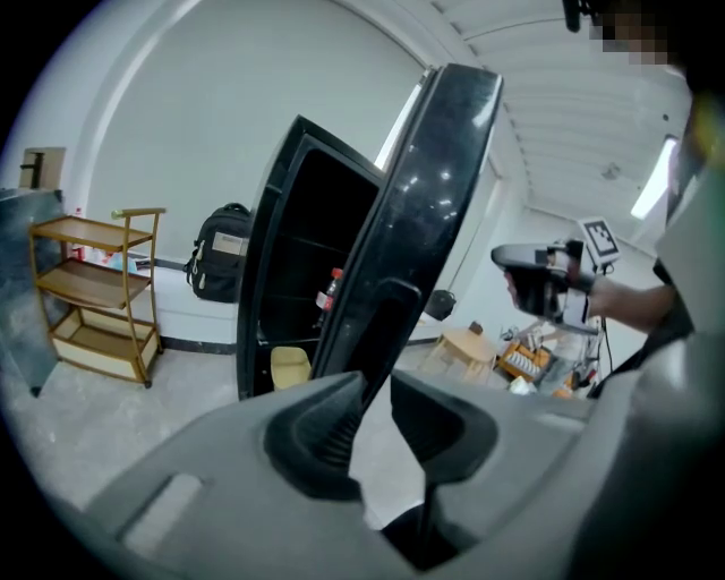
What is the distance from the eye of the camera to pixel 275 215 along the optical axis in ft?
0.67

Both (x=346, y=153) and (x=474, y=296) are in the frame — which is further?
(x=474, y=296)

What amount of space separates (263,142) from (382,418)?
1767mm

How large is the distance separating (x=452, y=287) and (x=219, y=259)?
2.55 m

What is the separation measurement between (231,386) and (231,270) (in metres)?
0.62

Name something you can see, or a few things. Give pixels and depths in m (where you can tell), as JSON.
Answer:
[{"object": "fridge door", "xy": [436, 205]}, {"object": "pale yellow container", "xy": [290, 366], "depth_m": 0.494}, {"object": "red-capped bottle", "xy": [330, 291]}]

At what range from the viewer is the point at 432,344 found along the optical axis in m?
2.04

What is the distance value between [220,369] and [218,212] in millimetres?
846

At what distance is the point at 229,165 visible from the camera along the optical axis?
622 millimetres

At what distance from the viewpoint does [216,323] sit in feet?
2.46

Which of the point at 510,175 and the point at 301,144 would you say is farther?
the point at 510,175

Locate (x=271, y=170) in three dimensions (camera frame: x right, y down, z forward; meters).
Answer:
(-0.123, -0.151, 0.176)

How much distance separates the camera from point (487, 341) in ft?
5.32

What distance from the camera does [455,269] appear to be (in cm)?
220.8

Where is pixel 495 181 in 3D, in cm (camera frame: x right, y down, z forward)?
(180.8, -152.3, 185.6)

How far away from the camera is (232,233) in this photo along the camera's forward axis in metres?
0.65

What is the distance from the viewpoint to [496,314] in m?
1.94

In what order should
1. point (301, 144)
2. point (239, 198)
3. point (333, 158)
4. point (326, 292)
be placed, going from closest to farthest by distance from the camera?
1. point (301, 144)
2. point (333, 158)
3. point (326, 292)
4. point (239, 198)
